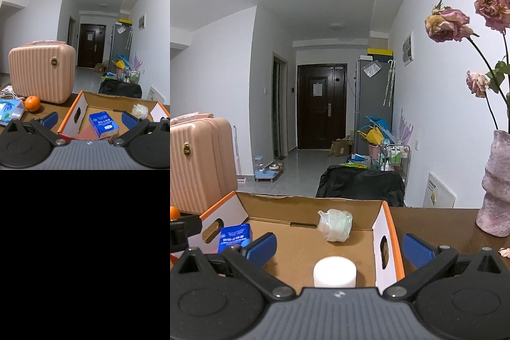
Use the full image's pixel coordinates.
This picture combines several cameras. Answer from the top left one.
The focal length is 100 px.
**Question:** Roughly how much farther back than the blue tissue pack at (103, 124) is the open cardboard box at (76, 115) in cm? Return JSON.
**Answer:** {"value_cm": 5.4}

**Question:** I want to know how far the pink ribbed case at (41, 74) is from the camera. (in cm) Return JSON.
**Answer:** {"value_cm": 35.6}

**Question:** Determine whether pixel (69, 13) is positioned at a distance of less than 700 cm from the camera. Return JSON.
**Answer:** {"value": true}

**Question:** How far back is pixel (142, 26) relative to pixel (163, 115), as seen by the camera in cm? Return JSON.
**Answer:** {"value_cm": 130.4}

**Question:** Pixel (48, 141) and pixel (102, 48): which of them is farther from the lens? Return JSON.
**Answer:** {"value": "pixel (102, 48)"}

**Question:** Check: pixel (95, 12) nearer than 230 cm to camera? Return JSON.
**Answer:** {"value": false}

**Question:** How far is pixel (82, 8) from where the picture was taken in cm? Return JSON.
**Answer:** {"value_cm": 334.0}

